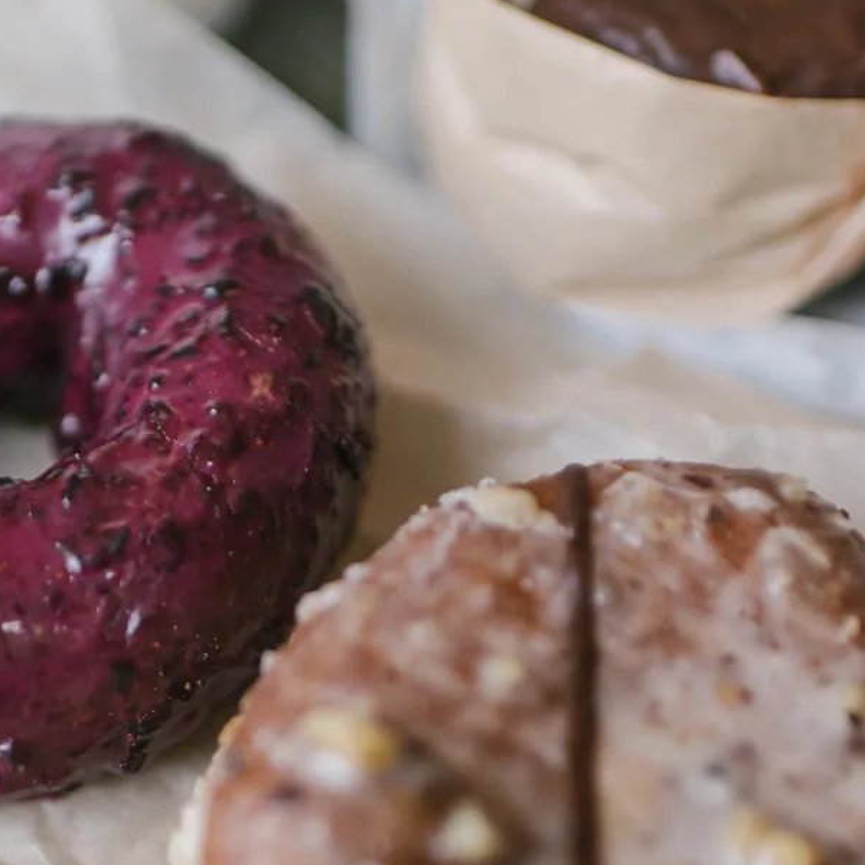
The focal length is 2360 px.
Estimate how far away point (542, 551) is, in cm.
27.4
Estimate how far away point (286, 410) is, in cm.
31.3
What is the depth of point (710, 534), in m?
0.28
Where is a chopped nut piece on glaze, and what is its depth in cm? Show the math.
Pixel: (340, 744)
Edge pixels: (280, 743), (402, 747)
Size in the image = sqrt((402 - 280)^2 + (747 - 743)^2) = 122 px
Real size ≈ 1.3 cm
Distance = focal length * real size / size in the image = 2360 * 1.3 / 122 = 25.1 cm
